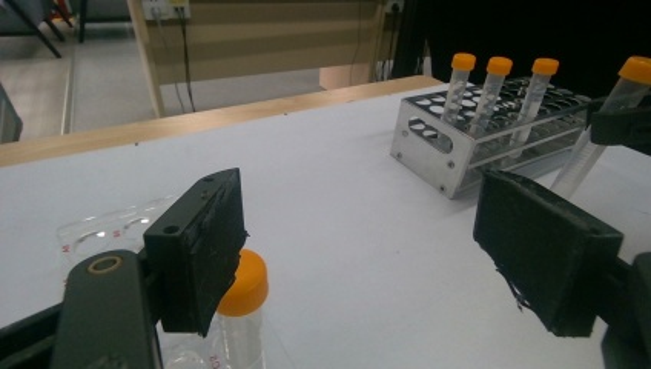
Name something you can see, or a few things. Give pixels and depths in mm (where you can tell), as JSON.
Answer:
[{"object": "clear plastic rack", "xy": [115, 231]}, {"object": "orange-capped tube", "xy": [238, 306], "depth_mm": 107}]

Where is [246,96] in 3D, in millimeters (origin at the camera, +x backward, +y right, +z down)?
(-2235, -527, -590)

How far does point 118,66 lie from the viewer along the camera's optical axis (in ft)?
8.535

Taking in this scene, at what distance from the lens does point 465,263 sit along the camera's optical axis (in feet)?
0.922

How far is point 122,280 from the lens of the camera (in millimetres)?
57

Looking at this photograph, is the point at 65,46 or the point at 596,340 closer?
the point at 596,340

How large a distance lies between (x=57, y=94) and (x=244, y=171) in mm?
2445

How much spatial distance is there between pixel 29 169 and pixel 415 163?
1.349 ft

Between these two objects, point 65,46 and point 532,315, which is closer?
point 532,315

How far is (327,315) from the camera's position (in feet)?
0.768

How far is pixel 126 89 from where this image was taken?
2245 mm

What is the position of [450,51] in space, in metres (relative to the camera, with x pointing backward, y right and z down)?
(-1.431, 0.542, -0.571)

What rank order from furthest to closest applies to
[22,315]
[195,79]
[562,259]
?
[195,79], [22,315], [562,259]

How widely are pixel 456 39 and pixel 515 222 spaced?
1.520 m

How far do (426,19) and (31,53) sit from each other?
3129 millimetres

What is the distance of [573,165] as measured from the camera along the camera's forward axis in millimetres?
251

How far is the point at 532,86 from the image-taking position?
34.5cm

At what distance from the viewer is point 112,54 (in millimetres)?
2821
